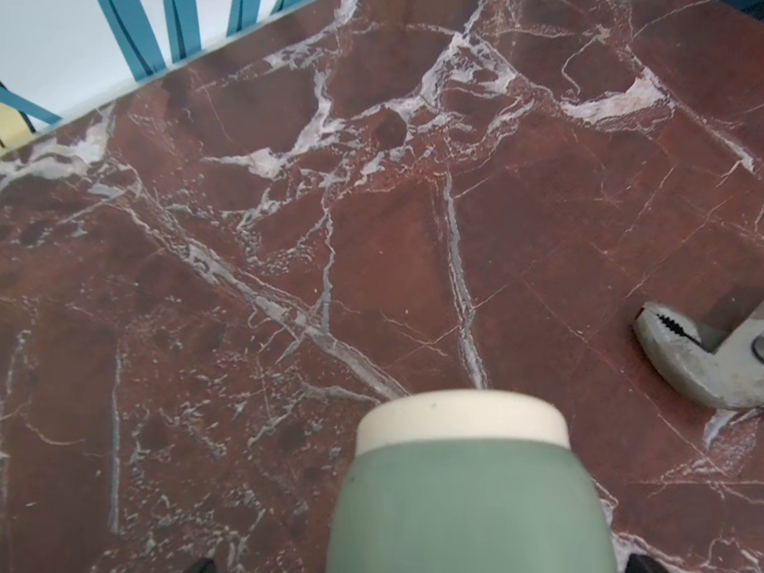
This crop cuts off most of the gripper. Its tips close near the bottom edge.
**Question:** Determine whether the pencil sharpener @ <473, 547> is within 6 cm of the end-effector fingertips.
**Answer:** yes

